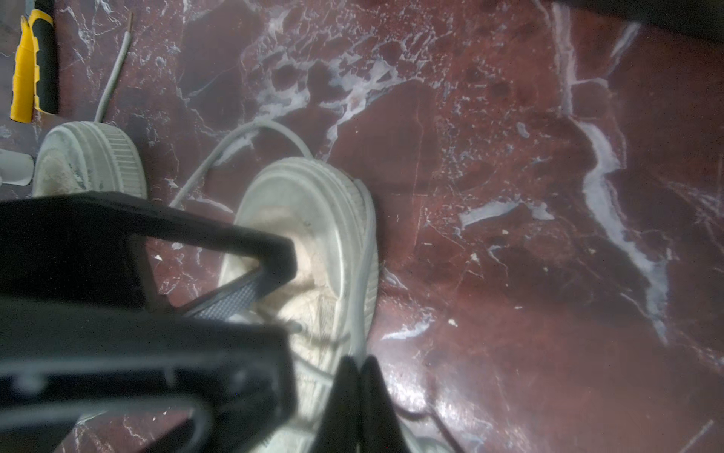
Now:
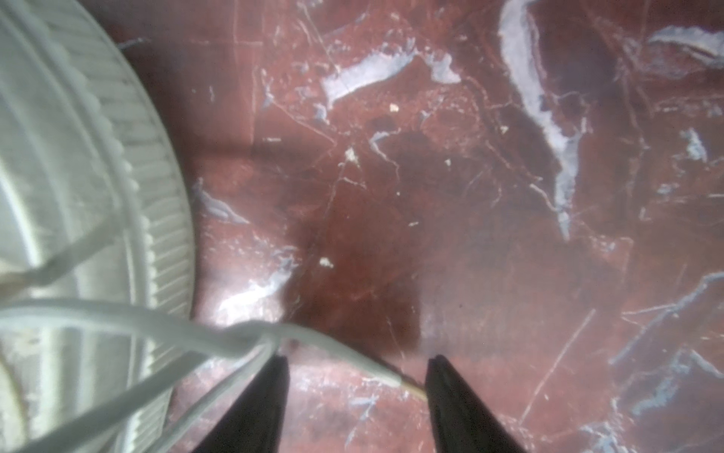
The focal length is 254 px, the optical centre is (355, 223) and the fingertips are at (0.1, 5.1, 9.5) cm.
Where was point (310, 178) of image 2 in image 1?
[447, 268]
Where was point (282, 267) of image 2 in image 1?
[424, 320]
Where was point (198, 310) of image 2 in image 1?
[370, 336]
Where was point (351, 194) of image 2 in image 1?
[473, 281]
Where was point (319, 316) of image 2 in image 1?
[445, 360]
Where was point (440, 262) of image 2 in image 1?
[540, 340]
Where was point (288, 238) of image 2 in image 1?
[429, 302]
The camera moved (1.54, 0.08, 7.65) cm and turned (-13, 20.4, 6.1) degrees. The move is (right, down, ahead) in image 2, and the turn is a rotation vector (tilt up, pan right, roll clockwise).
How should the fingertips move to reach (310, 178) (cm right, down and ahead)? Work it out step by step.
Same point in image 1: (447, 268)
Lens distortion: small
Corrected for the turn = (447, 268) rotated by (13, -20.4, -6.1) degrees = (353, 204)
Disparity in x = 353 − 310 = 43 px
Pixels from centre = 353 − 355 = -2 px
Depth = (focal length × move right − pixels from centre × move ahead) / disparity = (254 × 1.54 − (-2) × 7.65) / 43 = (391.16 − (-15.3)) / 43 = 406.46 / 43 = 9.5 cm
Right of the camera ≈ -1.7 cm
Down from the camera ≈ -1.5 cm
From the fingertips = (right, down, depth) − fingertips = (-1.7, -1.5, 9.5) − (0.1, 5.1, 9.5) = (-1.8, -6.6, 0.0) cm
Is that point where the fingertips would close? no
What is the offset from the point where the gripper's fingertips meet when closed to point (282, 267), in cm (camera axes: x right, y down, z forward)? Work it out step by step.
Same point in image 1: (424, 320)
Lens distortion: small
Corrected for the turn = (424, 320) rotated by (13, -20.4, -6.1) degrees = (337, 253)
Disparity in x = 337 − 282 = 55 px
Pixels from centre = 337 − 355 = -18 px
Depth = (focal length × move right − pixels from centre × move ahead) / disparity = (254 × 1.54 − (-18) × 7.65) / 55 = (391.16 − (-137.7)) / 55 = 528.86 / 55 = 9.6 cm
Right of the camera = (x − centre x) × depth / focal length = (282 − 355) × 9.6 / 254 = -2.8 cm
Down from the camera = (y − centre y) × depth / focal length = (267 − 223) × 9.6 / 254 = 1.7 cm
From the fingertips = (right, down, depth) − fingertips = (-2.8, 1.7, 9.6) − (0.1, 5.1, 9.5) = (-2.9, -3.4, 0.1) cm
Is that point where the fingertips would close? no
